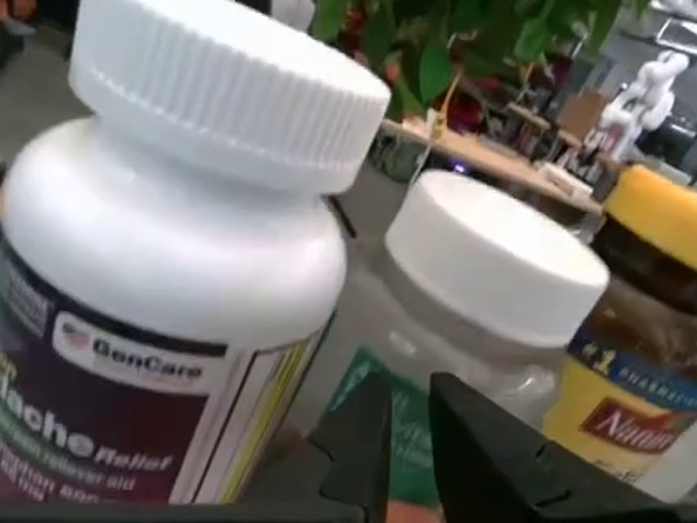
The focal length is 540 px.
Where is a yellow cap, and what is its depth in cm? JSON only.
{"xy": [679, 220], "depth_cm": 13.7}
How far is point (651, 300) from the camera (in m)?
0.145
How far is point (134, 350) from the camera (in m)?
0.084
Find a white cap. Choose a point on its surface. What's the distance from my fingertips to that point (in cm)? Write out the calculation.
Where the fingertips would meet: at (408, 390), depth ≈ 10.9 cm
White cap: at (489, 255), depth ≈ 10.6 cm
Ahead = object depth - fingertip depth = 10.6 - 10.9 = -0.3 cm
Right of the fingertips ≈ 1.6 cm
Down from the fingertips ≈ -2.7 cm
Total distance = sqrt(ahead^2 + right^2 + down^2) = sqrt((-0.3)^2 + 1.6^2 + (-2.7)^2) = 3.2 cm
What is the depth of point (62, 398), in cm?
9.0
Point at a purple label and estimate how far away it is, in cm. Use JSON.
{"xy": [98, 388], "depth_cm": 8.8}
